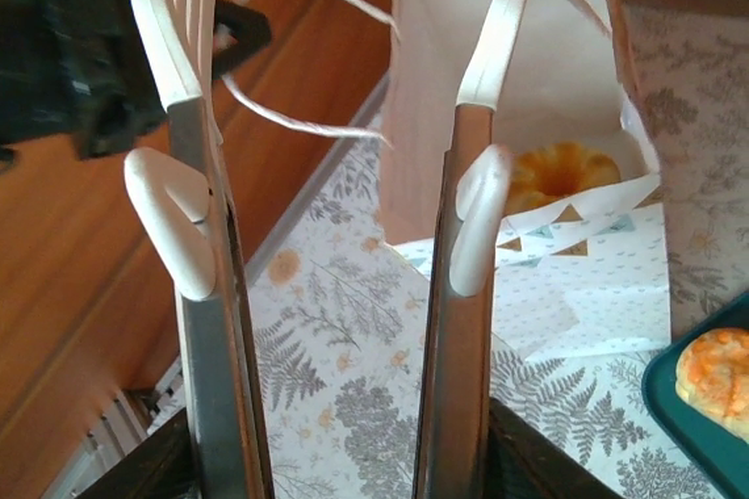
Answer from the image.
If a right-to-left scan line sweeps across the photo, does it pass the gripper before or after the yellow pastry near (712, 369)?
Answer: after
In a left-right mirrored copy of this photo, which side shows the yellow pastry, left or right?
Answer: left
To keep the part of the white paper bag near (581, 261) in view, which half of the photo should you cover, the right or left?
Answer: left
